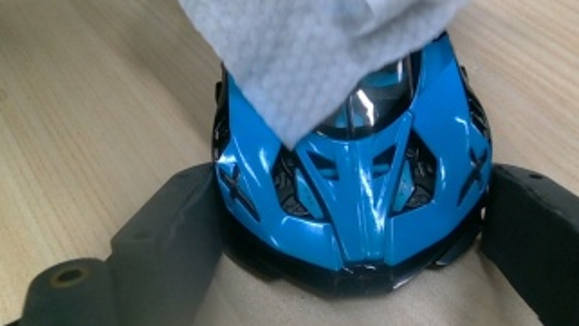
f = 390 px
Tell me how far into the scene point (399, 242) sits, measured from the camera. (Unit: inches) 3.4 inches.
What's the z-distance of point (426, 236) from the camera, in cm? 8.8 centimetres.
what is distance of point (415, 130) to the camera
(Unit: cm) 9.4 centimetres.
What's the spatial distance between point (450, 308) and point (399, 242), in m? 0.024 metres.
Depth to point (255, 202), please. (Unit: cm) 8.8 centimetres.
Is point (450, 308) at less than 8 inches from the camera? Yes.
